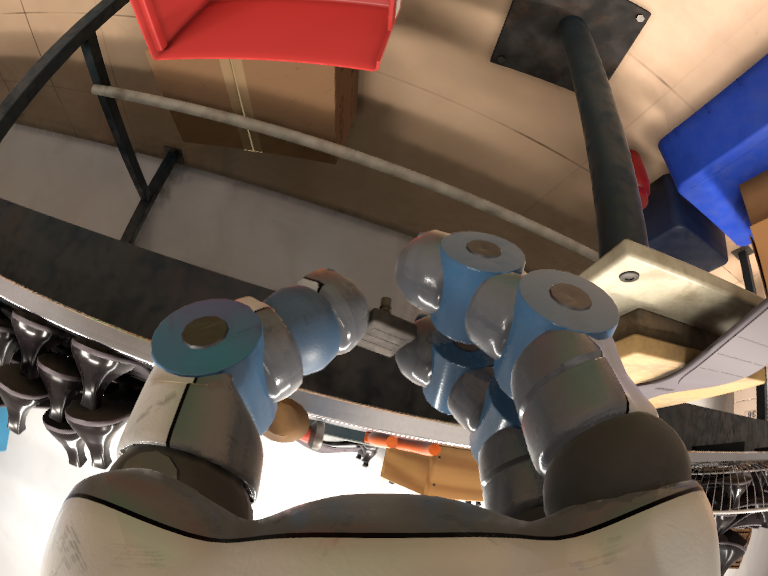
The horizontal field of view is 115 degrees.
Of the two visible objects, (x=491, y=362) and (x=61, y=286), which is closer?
(x=491, y=362)

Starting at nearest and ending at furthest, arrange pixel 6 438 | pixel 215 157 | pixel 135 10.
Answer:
pixel 135 10 < pixel 6 438 < pixel 215 157

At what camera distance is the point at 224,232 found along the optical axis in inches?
48.97

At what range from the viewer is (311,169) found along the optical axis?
1.19m

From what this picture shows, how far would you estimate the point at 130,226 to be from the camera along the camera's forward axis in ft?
3.51

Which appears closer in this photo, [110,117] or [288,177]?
[110,117]

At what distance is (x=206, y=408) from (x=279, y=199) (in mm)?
1377

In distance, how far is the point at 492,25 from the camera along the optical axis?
61.9cm

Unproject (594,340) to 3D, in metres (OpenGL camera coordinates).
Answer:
(0.039, -0.010, -0.063)

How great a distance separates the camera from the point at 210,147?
115.6 cm

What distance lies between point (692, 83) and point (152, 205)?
1653mm

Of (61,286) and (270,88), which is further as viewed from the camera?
(270,88)

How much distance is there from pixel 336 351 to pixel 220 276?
363mm

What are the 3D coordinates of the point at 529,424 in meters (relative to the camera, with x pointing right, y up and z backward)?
(0.025, -0.024, -0.060)

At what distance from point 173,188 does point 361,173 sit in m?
0.71

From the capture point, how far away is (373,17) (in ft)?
1.04

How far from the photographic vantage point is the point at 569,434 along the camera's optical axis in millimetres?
51

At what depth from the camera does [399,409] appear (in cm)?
42.7

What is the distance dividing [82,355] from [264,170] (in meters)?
1.14

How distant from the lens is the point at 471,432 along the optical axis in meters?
0.10

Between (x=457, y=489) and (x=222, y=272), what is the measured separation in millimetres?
1080

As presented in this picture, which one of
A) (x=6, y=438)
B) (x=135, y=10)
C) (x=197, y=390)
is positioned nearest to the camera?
(x=197, y=390)

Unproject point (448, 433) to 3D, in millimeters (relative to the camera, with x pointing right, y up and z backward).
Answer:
(50, -114, -280)
